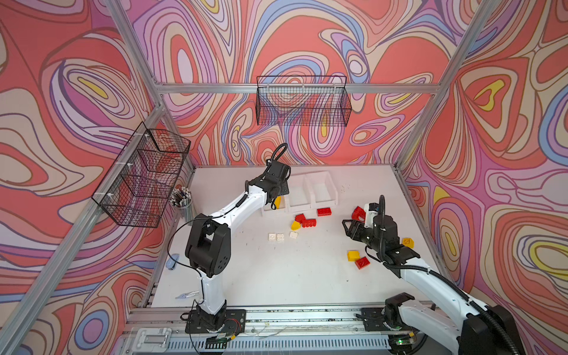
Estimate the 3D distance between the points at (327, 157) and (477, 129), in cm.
65.6
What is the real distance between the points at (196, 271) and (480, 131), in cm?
100.4
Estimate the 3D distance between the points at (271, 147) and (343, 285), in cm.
76.7
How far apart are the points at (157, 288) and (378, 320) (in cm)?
81.3
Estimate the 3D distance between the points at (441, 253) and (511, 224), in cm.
35.9
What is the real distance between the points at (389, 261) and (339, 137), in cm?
72.9
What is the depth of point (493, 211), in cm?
69.9
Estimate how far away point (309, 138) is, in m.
1.166
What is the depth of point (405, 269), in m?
0.572
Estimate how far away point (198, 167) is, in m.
1.270
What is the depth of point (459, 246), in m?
0.844
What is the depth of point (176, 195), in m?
0.876
